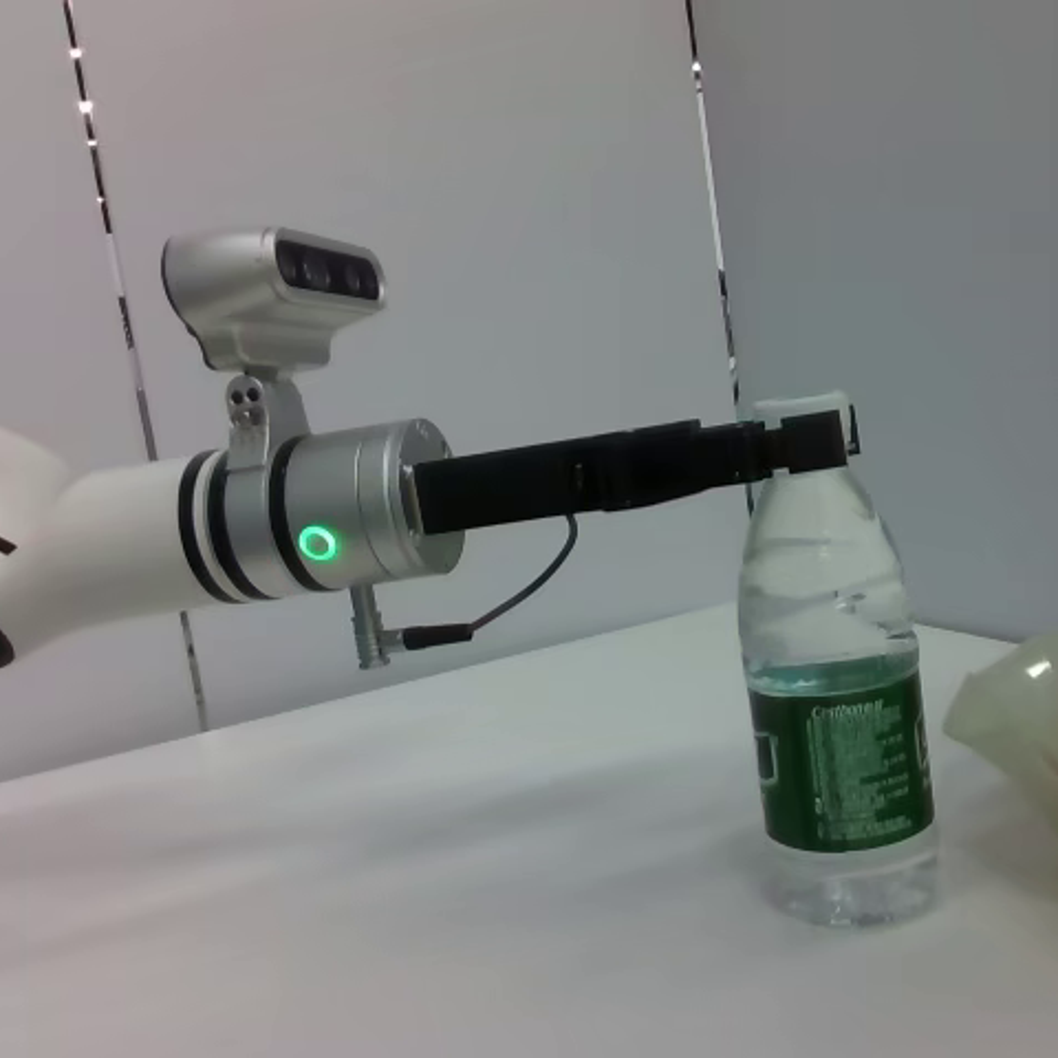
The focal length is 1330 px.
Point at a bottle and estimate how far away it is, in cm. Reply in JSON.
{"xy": [829, 644], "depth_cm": 43.0}
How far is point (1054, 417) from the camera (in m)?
0.734
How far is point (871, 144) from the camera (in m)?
0.816
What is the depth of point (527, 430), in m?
0.930
